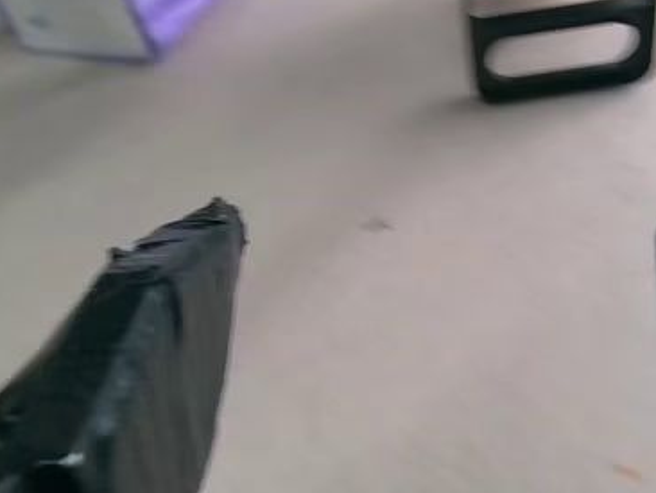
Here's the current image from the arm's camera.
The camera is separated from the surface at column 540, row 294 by 22.1 cm.
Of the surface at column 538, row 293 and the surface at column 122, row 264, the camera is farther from the surface at column 538, row 293.
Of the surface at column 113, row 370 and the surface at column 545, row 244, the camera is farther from the surface at column 545, row 244.
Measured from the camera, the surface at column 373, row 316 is 23.0 cm away.
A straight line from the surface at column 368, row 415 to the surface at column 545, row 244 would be 8.2 cm long.
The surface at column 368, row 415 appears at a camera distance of 20.9 cm.
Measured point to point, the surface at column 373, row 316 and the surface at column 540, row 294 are 5.3 cm apart.
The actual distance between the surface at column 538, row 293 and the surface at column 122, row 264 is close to 16.9 cm.
